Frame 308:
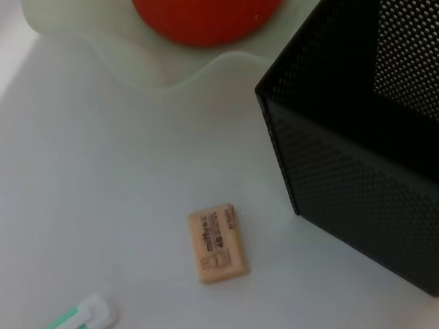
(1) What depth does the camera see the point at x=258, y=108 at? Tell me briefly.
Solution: Depth: 0.27 m.
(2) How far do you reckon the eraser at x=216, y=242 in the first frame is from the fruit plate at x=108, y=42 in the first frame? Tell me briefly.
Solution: About 0.14 m, straight-line.
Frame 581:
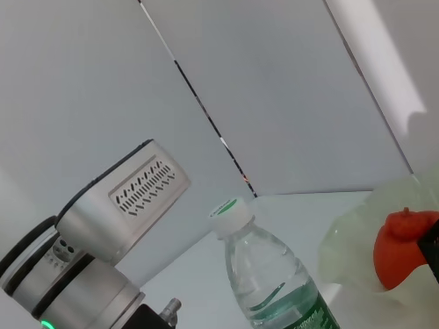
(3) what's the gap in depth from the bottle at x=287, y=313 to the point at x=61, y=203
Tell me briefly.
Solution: 0.50 m farther.
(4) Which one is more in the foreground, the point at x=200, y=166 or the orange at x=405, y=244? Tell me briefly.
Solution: The orange at x=405, y=244 is in front.
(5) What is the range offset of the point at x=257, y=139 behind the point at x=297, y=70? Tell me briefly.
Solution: It's 0.18 m farther away.
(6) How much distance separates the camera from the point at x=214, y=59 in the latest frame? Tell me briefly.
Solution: Its depth is about 0.88 m.
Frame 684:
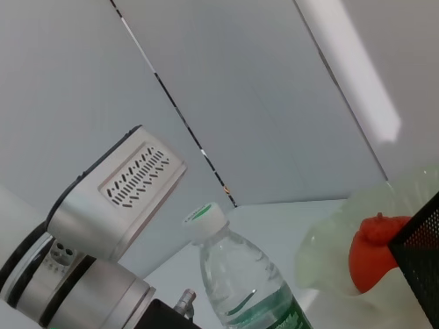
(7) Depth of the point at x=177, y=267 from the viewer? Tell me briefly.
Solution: It's 0.89 m away.
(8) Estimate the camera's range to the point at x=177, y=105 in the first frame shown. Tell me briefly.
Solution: I'd estimate 0.29 m.
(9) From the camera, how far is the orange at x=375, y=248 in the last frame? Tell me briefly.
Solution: 0.48 m.
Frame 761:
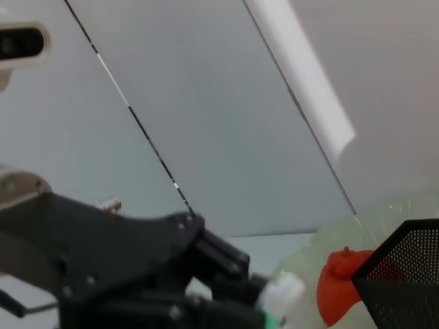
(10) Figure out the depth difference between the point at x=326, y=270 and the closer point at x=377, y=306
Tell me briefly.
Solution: The point at x=326, y=270 sits 0.16 m further back.
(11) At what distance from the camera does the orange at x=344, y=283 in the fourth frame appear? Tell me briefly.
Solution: Somewhere near 0.48 m.
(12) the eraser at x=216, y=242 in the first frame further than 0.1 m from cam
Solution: yes
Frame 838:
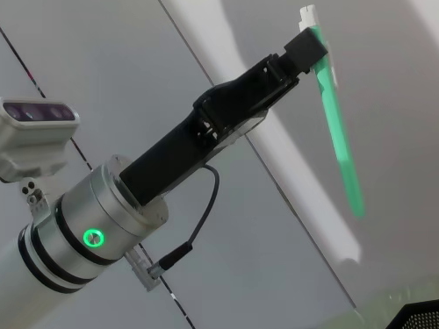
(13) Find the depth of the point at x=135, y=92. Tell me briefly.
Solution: Roughly 0.80 m.
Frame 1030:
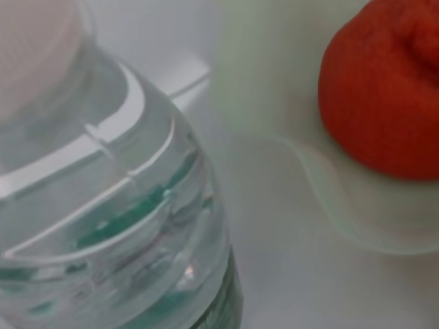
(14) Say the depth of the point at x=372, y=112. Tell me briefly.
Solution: Its depth is about 0.21 m.
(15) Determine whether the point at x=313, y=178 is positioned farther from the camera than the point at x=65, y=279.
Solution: yes
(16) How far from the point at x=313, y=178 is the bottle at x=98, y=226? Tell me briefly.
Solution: It's about 0.16 m.
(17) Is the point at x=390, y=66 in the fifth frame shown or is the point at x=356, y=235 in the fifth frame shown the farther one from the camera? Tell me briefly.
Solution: Probably the point at x=356, y=235 in the fifth frame shown.
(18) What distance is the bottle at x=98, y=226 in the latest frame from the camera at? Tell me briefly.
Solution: The depth is 0.10 m.
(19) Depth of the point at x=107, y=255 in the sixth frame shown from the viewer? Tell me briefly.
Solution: About 0.10 m from the camera.
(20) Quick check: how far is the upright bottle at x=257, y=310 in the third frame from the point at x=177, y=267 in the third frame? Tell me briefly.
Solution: Roughly 0.51 m.
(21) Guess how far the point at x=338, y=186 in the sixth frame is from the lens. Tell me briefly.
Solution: About 0.24 m from the camera.
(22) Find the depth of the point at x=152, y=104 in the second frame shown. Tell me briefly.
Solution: 0.96 m.
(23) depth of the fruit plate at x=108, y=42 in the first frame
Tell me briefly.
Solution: The depth is 0.31 m.
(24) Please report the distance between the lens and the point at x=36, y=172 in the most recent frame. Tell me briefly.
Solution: About 0.09 m from the camera.
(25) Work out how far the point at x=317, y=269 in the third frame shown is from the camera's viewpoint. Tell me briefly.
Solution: 0.54 m, roughly.
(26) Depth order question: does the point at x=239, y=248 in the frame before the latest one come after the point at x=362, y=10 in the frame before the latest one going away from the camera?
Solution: yes
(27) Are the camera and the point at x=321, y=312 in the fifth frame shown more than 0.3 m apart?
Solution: yes
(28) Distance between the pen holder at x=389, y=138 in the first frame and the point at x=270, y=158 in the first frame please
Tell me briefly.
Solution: approx 0.06 m
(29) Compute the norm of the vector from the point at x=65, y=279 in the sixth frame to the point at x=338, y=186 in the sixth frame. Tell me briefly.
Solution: Roughly 0.16 m in a straight line.
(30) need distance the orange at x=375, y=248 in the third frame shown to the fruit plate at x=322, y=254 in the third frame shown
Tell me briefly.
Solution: approx 0.09 m
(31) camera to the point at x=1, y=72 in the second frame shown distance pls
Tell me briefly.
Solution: It's roughly 0.85 m from the lens.
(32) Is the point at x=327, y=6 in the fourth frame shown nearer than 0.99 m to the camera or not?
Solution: yes
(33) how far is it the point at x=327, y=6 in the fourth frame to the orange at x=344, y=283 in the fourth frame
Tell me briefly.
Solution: That's roughly 0.29 m.
